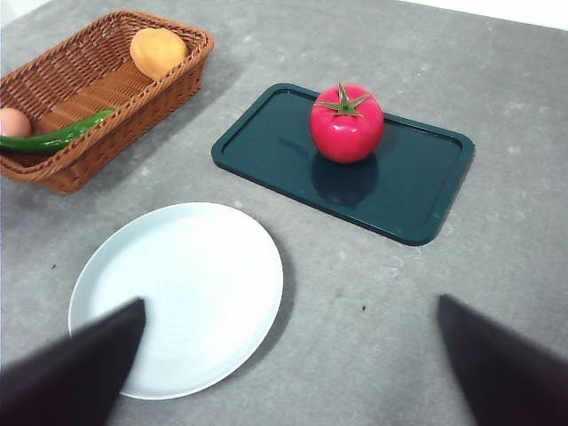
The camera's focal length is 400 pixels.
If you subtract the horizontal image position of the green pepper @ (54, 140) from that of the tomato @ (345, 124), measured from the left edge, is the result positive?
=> yes
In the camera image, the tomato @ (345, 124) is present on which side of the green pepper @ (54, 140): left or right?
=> right
